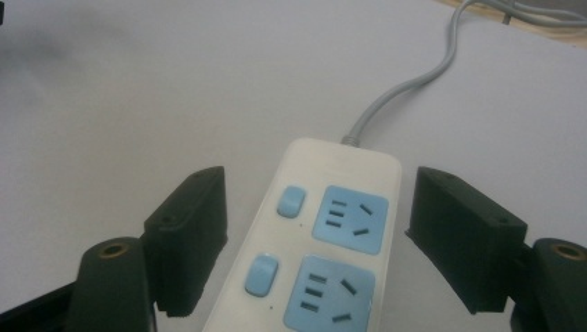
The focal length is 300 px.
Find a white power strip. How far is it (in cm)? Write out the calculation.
Position in the image: (305, 285)
Endpoints: (247, 233), (388, 254)
Size in the image = √((388 - 247)² + (254 - 233)²) = 143 px
Physical size ≈ 7.0 cm
Depth = focal length × physical size / size in the image = 300 × 7.0 / 143 = 14.7 cm
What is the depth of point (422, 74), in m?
0.276
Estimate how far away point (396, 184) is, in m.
0.167
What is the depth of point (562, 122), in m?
0.234
